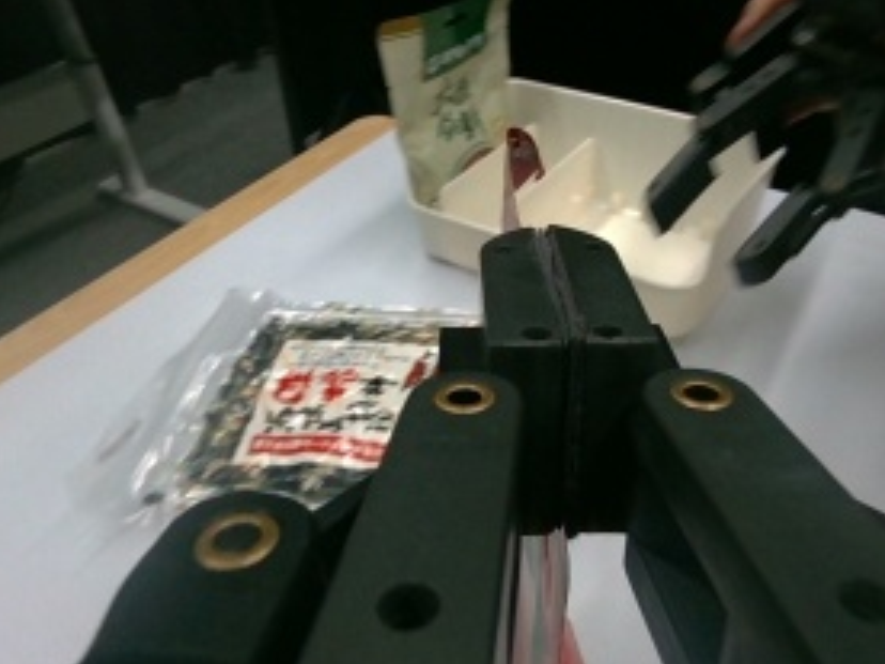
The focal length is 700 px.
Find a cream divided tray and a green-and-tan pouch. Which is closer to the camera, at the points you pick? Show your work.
Cream divided tray: pixel (588, 200), depth ~ 55.6 cm
Green-and-tan pouch: pixel (450, 85), depth ~ 49.6 cm
Comparison: 49.6 < 55.6
Closer to the camera: green-and-tan pouch
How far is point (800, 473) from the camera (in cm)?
6.5
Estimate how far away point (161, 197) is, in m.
1.881
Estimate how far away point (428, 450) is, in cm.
6.9
